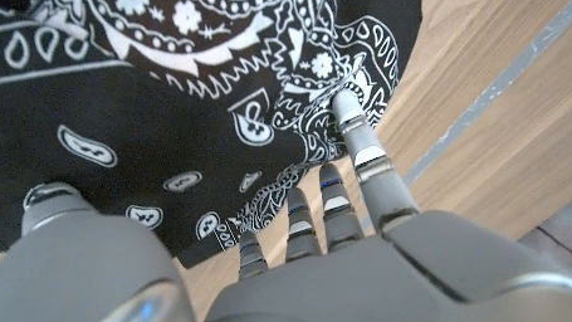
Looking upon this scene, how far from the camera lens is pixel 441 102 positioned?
11.08 inches

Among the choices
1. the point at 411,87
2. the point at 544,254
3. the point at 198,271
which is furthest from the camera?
the point at 544,254

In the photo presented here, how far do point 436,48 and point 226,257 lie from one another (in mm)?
282

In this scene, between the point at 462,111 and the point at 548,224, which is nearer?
the point at 462,111

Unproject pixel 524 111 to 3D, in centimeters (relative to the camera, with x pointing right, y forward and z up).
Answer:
(23.8, 31.1, 4.4)

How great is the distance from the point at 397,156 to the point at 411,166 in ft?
0.082

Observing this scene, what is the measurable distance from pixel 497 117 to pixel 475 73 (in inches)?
2.49

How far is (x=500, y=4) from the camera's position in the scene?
0.806 ft

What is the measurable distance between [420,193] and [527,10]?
0.567 ft

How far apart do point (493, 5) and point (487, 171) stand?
17.6 cm

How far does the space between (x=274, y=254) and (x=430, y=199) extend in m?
0.199

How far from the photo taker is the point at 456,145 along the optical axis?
315mm

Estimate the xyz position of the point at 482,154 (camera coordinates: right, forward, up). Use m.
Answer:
(0.213, 0.331, 0.005)

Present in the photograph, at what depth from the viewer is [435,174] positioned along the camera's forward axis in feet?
1.090

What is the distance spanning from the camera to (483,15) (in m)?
0.247

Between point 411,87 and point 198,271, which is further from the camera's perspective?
point 198,271

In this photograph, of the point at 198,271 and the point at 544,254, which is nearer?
the point at 198,271

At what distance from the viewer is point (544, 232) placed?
1.435 ft

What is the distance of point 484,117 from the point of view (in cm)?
30.4

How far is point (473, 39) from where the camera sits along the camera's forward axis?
0.839ft

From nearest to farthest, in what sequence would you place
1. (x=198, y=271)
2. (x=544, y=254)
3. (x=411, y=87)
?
(x=411, y=87) < (x=198, y=271) < (x=544, y=254)

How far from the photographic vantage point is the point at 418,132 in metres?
0.295

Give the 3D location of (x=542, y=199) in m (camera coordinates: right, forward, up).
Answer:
(0.338, 0.403, -0.049)
